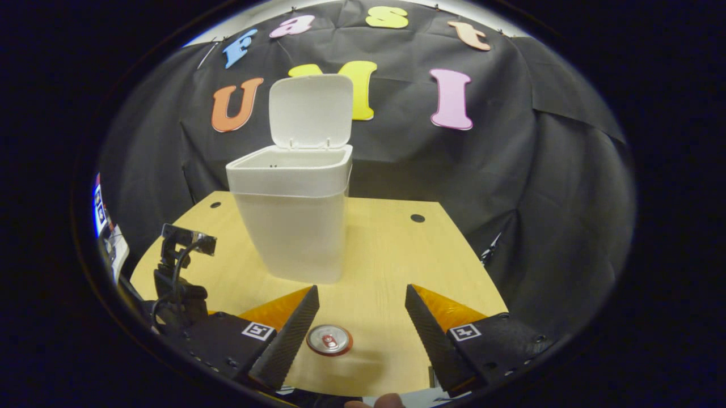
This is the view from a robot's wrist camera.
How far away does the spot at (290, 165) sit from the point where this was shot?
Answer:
38.0 centimeters, roughly.
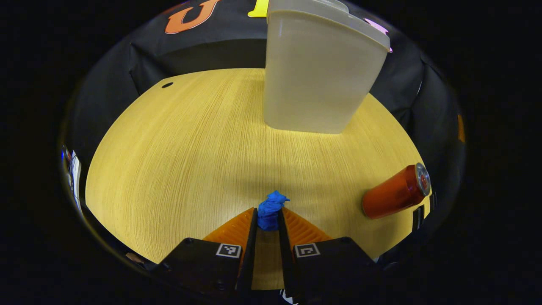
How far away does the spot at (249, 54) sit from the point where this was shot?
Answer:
44.4 centimeters, roughly.
